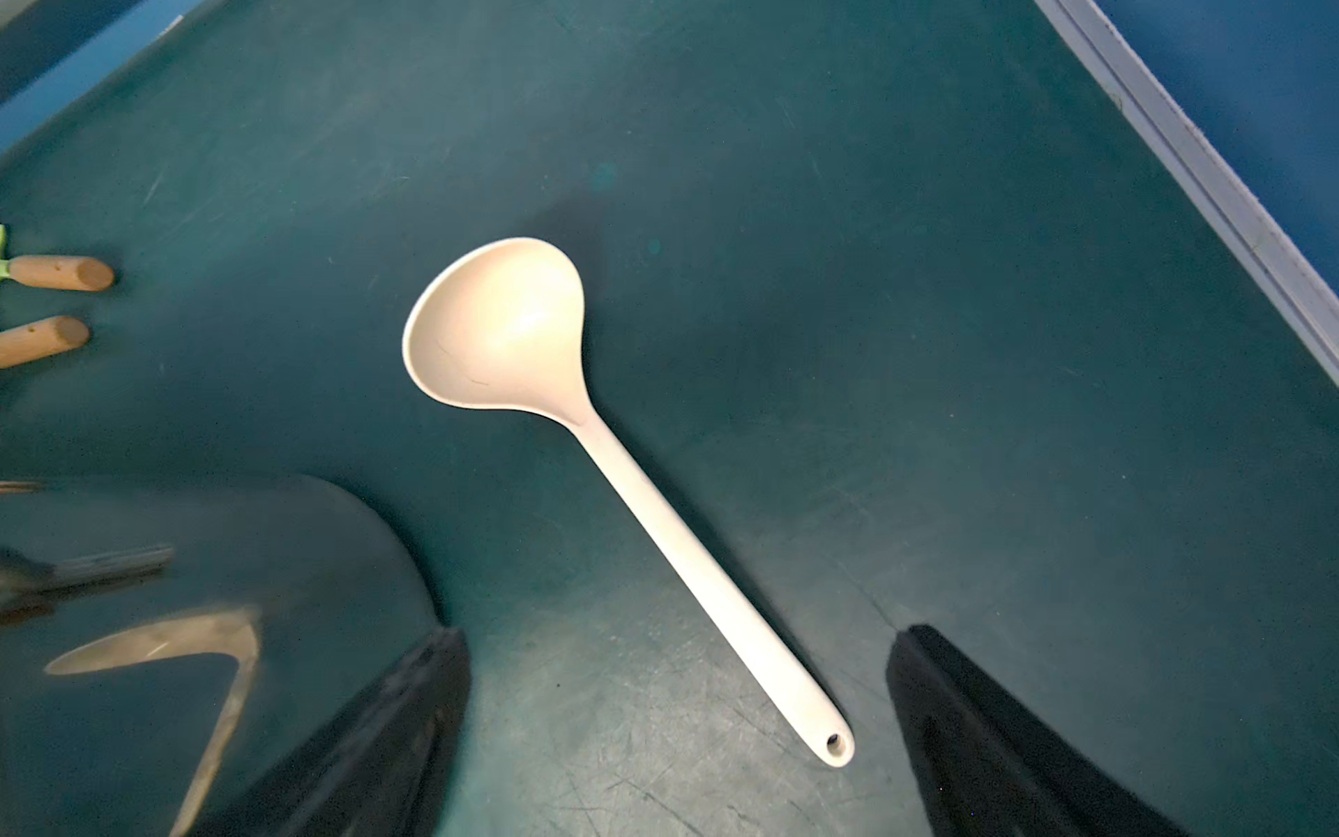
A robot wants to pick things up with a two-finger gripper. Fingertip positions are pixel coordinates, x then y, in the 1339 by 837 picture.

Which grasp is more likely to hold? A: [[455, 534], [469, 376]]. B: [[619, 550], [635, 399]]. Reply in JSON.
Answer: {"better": "B", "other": "finger_hits_object"}

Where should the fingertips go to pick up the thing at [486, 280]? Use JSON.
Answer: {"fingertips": [[574, 455], [619, 414]]}

